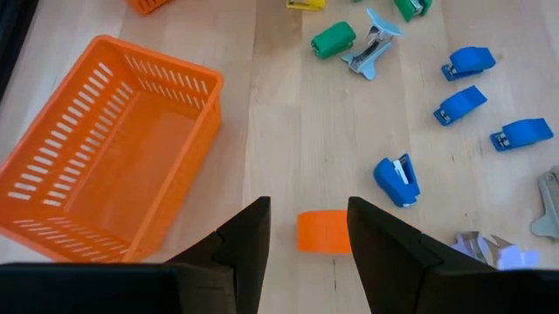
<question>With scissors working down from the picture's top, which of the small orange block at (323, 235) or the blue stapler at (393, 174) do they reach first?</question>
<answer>The blue stapler.</answer>
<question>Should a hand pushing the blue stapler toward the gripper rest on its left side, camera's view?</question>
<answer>No.</answer>
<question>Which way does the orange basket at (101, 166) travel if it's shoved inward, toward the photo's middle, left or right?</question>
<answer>Right.</answer>
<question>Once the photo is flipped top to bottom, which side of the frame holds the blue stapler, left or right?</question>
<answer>Right.</answer>
